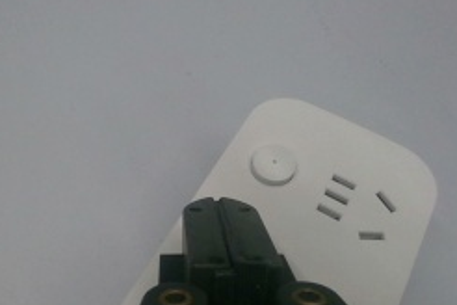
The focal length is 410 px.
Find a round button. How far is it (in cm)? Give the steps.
Position in the image: (272, 164)
Opposite edges: (251, 165), (296, 165)
Size in pixels = 296 − 251 = 45 px
Real size ≈ 1.5 cm
Depth = focal length × real size / size in pixels = 410 × 1.5 / 45 = 13.7 cm
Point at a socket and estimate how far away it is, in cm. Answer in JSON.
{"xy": [339, 186], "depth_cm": 13.1}
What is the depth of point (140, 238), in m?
0.16
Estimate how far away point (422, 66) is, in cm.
20.0
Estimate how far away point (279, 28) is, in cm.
21.0
